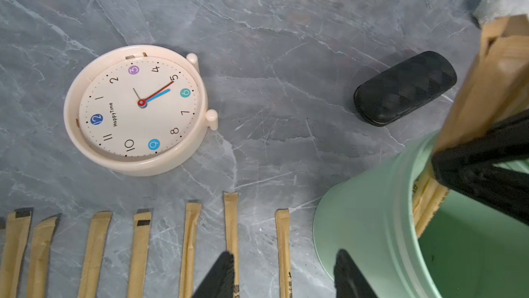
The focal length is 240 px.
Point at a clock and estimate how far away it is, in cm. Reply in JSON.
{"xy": [138, 116], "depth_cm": 23.4}
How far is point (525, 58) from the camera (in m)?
0.085
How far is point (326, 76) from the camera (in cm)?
32.9
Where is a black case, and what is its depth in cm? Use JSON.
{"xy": [419, 79], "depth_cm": 30.8}
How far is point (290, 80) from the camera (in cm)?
31.6
